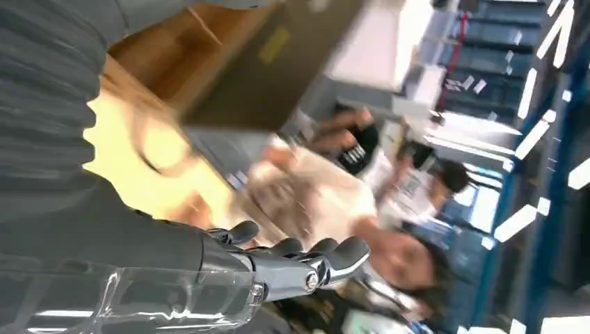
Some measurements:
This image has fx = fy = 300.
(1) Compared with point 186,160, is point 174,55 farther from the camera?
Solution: No
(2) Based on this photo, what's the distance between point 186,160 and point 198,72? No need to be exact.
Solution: 23 cm
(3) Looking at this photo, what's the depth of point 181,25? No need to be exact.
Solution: 34 cm
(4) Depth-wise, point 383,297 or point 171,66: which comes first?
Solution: Point 171,66
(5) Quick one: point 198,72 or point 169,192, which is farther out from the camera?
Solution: Point 169,192
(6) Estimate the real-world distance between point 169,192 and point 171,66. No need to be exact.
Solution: 25 cm
